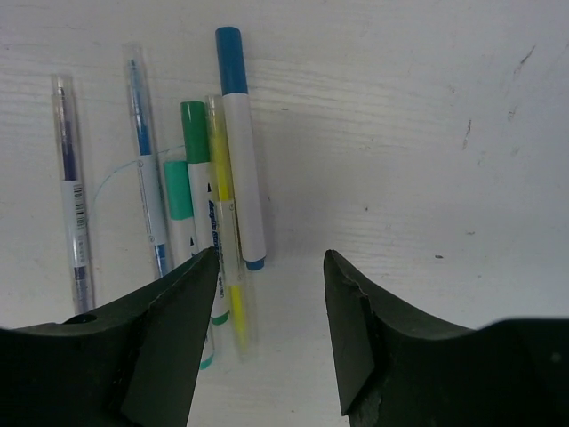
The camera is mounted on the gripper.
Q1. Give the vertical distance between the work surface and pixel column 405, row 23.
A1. 0.0 in

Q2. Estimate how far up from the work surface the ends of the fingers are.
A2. 1.8 in

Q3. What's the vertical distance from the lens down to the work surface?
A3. 7.3 in

